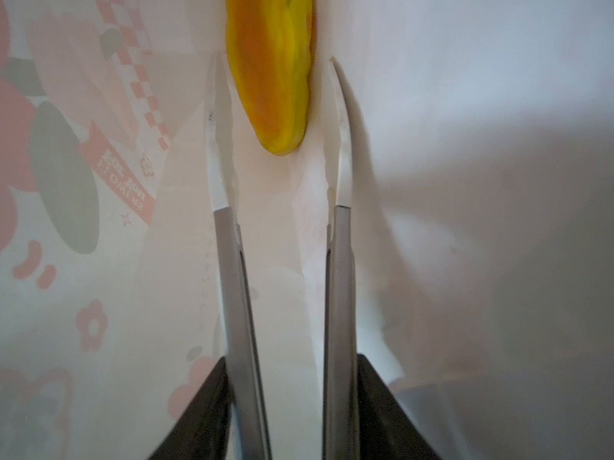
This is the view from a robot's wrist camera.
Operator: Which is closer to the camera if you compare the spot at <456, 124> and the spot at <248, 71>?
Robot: The spot at <456, 124>
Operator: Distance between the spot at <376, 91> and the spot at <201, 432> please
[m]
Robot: Around 0.112 metres
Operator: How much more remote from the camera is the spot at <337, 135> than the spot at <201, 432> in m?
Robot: Around 0.048 metres
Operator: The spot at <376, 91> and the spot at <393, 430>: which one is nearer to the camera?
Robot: The spot at <393, 430>
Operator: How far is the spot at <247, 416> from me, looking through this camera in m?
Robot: Around 0.073 metres
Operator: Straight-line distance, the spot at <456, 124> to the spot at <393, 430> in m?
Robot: Around 0.068 metres
